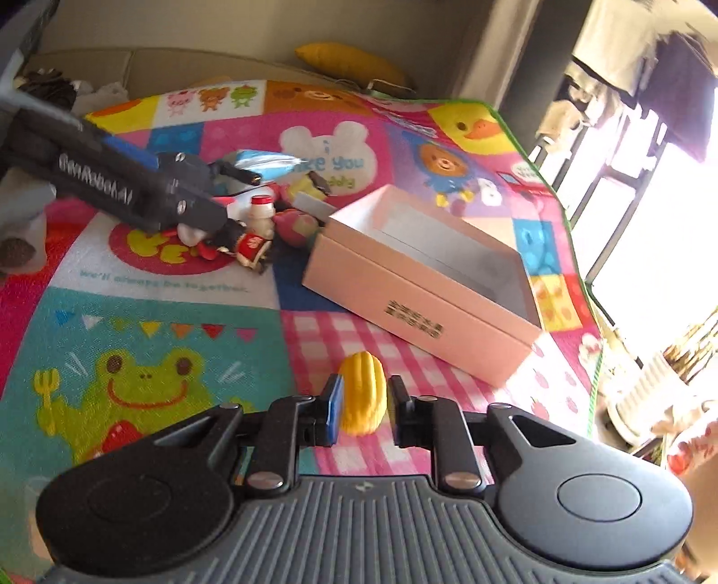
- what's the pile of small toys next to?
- The toys are next to the open pink box, on its left.
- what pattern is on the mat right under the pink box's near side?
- It's a pink and white gingham check.
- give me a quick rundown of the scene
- A gripper is reaching over a colourful cartoon-print mat, with a small yellow ribbed object between its jaws. An open box and a pile of small toys sit further back, and part of another robot arm comes in from the left. Clothes hang by a bright area on the right.
- How far from the camera would you say the yellow cushion at (x=350, y=63) is? Reply in plain English.
- Approximately 89.0 cm.
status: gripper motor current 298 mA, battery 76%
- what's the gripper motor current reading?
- 298 mA
